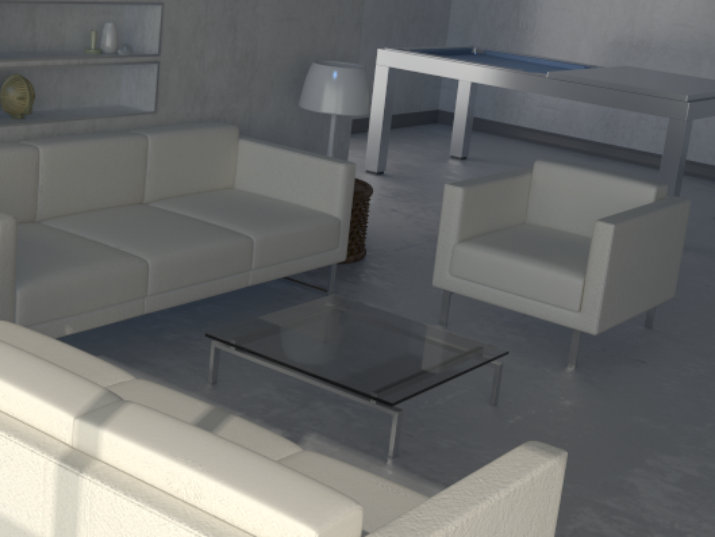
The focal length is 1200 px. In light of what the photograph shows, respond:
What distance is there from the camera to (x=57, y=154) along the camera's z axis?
14.8ft

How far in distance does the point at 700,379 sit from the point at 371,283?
1532 millimetres

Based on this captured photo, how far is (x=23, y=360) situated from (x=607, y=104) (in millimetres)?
5052

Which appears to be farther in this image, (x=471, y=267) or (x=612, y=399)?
(x=471, y=267)

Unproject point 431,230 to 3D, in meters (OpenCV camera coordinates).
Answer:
(0.41, -0.21, 6.59)

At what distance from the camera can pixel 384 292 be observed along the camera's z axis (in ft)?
17.6

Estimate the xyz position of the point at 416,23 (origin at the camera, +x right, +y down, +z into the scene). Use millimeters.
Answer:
(484, -1993, 9716)

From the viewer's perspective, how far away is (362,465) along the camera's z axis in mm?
3641

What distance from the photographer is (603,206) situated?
512 centimetres

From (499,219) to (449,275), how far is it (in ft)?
1.30

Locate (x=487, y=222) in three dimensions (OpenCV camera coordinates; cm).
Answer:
(55, -20, 508)

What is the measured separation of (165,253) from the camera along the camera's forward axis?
14.1ft

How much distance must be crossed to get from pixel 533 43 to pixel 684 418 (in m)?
5.89

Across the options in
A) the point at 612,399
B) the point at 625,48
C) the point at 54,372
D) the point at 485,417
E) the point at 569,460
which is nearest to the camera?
the point at 54,372

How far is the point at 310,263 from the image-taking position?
5.02m

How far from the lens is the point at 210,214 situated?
4864 millimetres

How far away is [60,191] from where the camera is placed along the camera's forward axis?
458 cm

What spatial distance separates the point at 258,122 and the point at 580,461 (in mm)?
2659

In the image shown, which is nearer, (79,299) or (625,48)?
(79,299)

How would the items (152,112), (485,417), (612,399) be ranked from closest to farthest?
(485,417) < (612,399) < (152,112)

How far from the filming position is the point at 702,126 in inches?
355

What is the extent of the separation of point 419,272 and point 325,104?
921 millimetres

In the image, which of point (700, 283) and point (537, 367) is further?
point (700, 283)
